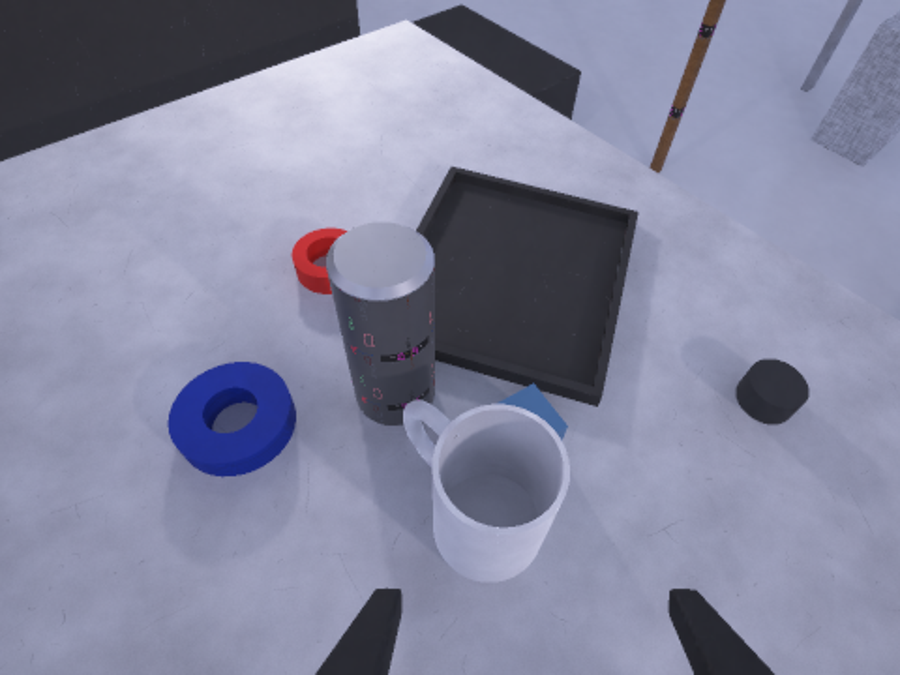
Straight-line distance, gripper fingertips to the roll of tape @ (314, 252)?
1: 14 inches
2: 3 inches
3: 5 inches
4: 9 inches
1
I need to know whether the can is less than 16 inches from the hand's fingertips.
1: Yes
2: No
1
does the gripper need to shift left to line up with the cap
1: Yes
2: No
2
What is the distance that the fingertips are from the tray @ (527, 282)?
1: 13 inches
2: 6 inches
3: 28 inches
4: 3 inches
1
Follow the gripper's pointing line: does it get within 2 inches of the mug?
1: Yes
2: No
2
